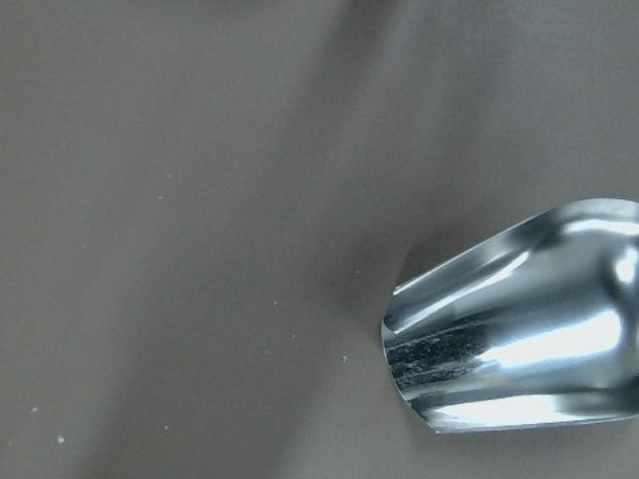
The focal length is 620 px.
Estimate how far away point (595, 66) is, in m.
0.307
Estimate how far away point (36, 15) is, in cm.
31.0
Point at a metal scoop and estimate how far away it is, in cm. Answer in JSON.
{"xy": [583, 315], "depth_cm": 27.8}
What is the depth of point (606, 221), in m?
0.275
